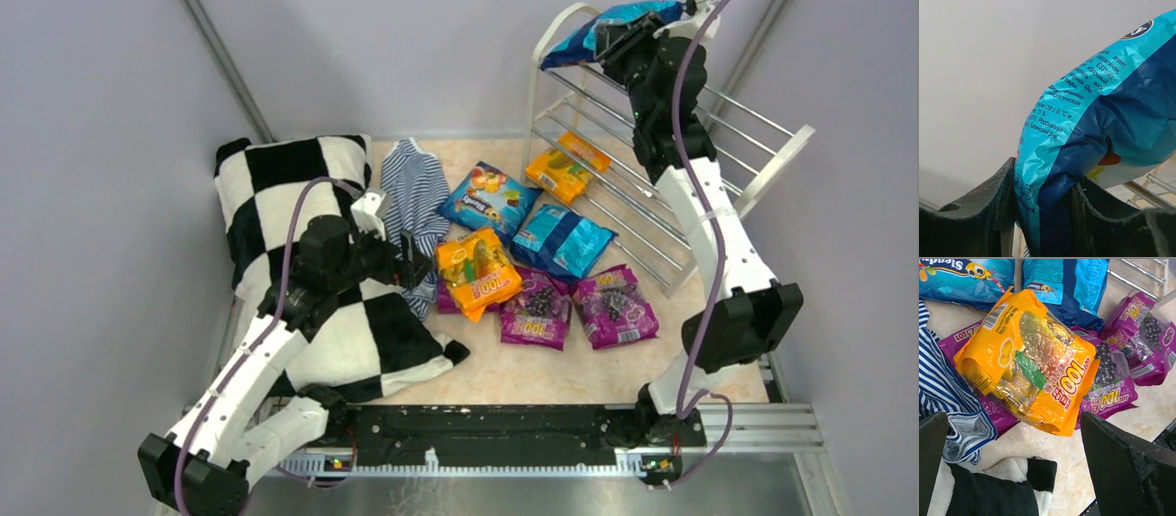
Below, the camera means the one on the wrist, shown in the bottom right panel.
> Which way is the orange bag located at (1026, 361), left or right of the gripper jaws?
right
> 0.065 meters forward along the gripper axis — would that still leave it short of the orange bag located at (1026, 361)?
yes
